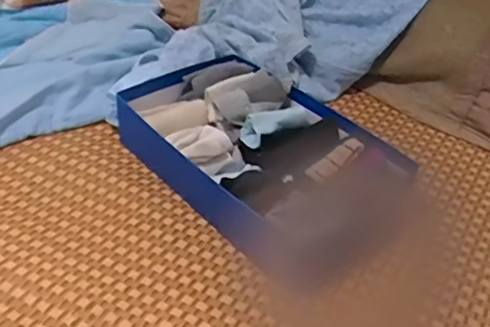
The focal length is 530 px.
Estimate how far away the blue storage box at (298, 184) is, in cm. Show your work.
Edge pixels: (125, 89), (376, 246)
Actual span ≈ 34.3 cm
Apparent span = √((376 - 125)² + (246 - 89)²) = 296 px
Depth = focal length × actual span / apparent span = 530 × 34.3 / 296 = 61.4 cm
